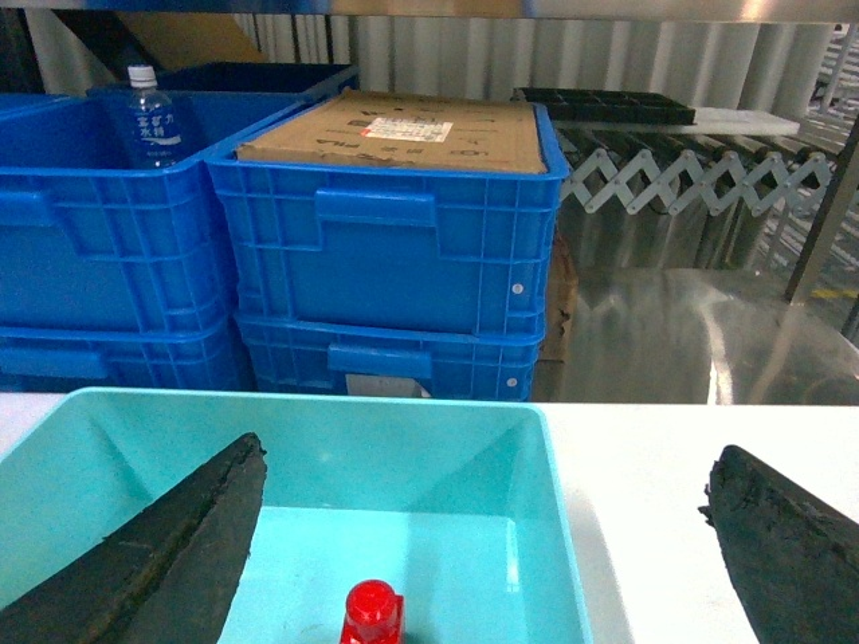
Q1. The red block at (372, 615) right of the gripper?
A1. No.

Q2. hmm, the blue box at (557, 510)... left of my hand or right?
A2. Right.

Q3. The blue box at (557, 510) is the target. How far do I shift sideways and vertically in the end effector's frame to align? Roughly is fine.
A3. 5 centimetres right; 15 centimetres down.

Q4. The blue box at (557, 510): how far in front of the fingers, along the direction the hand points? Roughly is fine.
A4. 12 centimetres.

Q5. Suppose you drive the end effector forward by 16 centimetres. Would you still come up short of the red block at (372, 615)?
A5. No.

